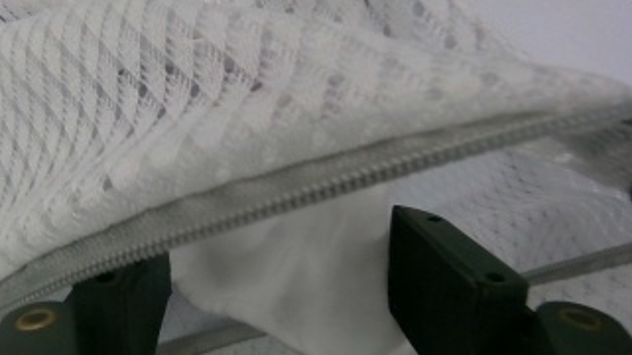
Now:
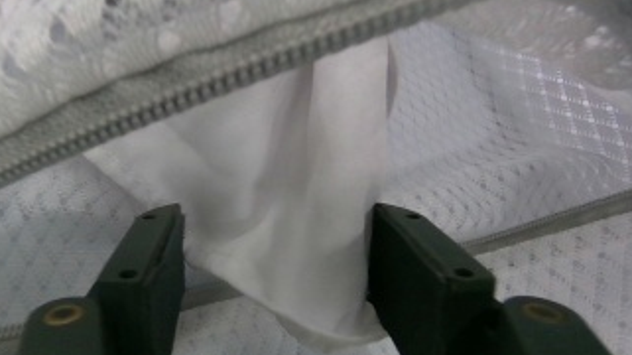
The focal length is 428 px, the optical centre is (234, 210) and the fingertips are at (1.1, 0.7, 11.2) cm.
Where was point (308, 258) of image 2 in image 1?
[329, 299]
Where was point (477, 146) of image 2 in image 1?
[493, 190]
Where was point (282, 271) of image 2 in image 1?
[302, 312]
